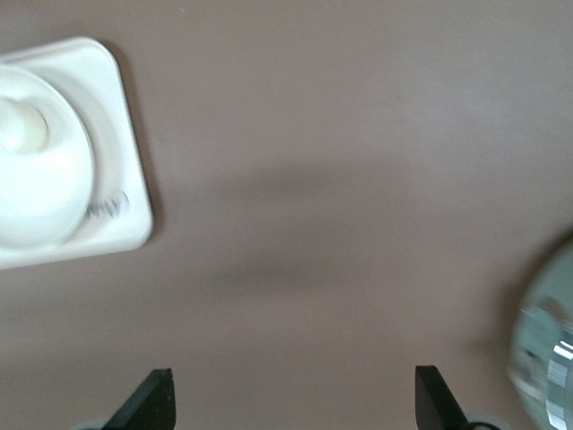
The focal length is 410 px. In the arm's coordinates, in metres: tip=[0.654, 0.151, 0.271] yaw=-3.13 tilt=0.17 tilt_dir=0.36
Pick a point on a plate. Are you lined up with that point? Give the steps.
Plate: pixel (36, 194)
Going straight down, the gripper lands at: (351, 238)
Offset right in the picture ≈ -0.353 m
Offset up in the picture ≈ 0.047 m
Picture right, in the arm's axes = (cos(yaw), sin(yaw)) = (cos(-3.13), sin(-3.13)) = (-1.000, -0.012)
Picture up, in the arm's axes = (-sin(yaw), cos(yaw)) = (0.012, -1.000)
Move = offset right × picture right + offset up × picture up = -0.353 × (-1.000, -0.012) + 0.047 × (0.012, -1.000) = (0.354, -0.043) m
New position = tip + move = (0.654, 0.151) + (0.354, -0.043) = (1.008, 0.108) m
Length of the move = √(0.354² + (-0.043)²) = 0.357 m
Lined up (within 0.02 m)? 0.357 ≥ 0.02, so no
